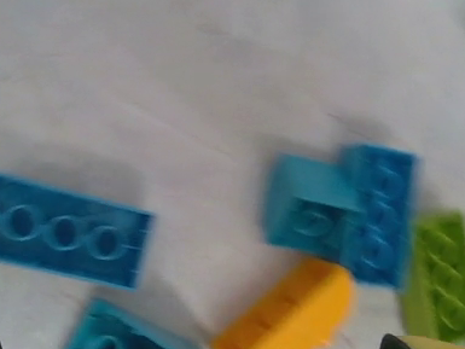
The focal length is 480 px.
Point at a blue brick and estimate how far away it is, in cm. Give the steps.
Location: (313, 210)
Edge pixels: (267, 194), (359, 221)
Apparent size = √((359 - 267)² + (221 - 194)²) = 96 px
Actual size ≈ 4.2 cm
Depth = focal length × actual size / apparent size = 480 × 4.2 / 96 = 21.0 cm
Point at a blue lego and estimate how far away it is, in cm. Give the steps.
Location: (38, 226)
Edge pixels: (52, 271), (71, 192)
Apparent size = √((71 - 52)² + (271 - 192)²) = 81 px
Actual size ≈ 3.0 cm
Depth = focal length × actual size / apparent size = 480 × 3.0 / 81 = 17.8 cm
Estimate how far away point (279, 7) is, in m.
0.227
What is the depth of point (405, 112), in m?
0.246
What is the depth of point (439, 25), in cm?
25.3
